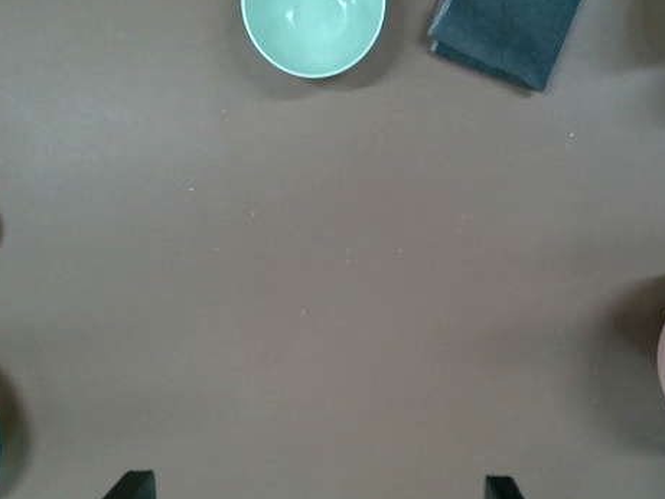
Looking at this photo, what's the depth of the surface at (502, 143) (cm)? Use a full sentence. The depth of the surface at (502, 143) is 53.6 centimetres.
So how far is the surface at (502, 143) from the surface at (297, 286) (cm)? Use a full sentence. distance from the surface at (502, 143) to the surface at (297, 286) is roughly 24.6 centimetres
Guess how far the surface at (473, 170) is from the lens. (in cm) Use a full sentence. The estimated depth of the surface at (473, 170) from the camera is 54.2 centimetres.
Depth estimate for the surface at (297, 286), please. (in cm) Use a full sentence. The surface at (297, 286) appears at a camera distance of 57.4 centimetres.
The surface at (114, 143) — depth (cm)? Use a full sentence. Looking through the camera, the surface at (114, 143) is about 56.4 centimetres away.
